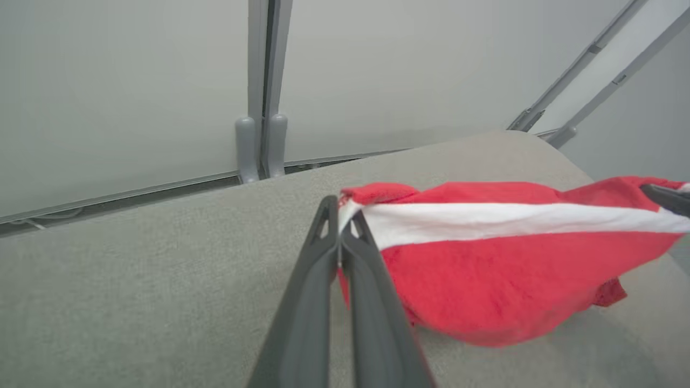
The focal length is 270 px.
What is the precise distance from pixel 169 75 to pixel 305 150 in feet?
1.065

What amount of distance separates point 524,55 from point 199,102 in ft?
2.553

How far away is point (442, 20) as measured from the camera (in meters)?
0.502

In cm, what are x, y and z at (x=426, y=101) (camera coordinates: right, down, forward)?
(21.2, -22.4, 67.8)

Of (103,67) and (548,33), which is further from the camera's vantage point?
(548,33)

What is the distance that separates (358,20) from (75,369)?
0.534 meters

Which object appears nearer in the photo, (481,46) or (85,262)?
(85,262)

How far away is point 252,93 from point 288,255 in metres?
0.343

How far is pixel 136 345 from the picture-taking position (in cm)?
18.3

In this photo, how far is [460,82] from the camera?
666 mm

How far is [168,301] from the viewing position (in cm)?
20.7

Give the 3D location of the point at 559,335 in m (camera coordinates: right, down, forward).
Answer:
(0.231, 0.158, 0.272)

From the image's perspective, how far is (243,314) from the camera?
213 mm

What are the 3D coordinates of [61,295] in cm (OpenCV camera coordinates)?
(-21.9, 8.3, 19.2)

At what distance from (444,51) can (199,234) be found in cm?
58.7

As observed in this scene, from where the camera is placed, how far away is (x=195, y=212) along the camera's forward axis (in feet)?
0.875

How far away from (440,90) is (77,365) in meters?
0.752

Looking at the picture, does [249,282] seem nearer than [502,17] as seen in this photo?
Yes

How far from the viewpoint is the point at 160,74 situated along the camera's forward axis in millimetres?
387

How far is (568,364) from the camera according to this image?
254 millimetres

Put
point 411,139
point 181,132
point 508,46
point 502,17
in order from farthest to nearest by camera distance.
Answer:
point 411,139
point 508,46
point 502,17
point 181,132

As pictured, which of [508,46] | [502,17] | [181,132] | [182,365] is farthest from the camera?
[508,46]

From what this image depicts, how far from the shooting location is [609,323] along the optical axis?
30.4 cm
